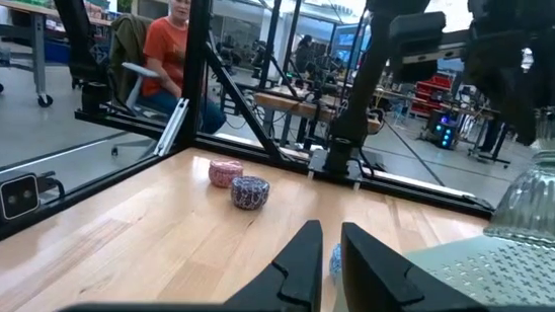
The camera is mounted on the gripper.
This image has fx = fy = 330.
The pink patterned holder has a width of 6.1cm.
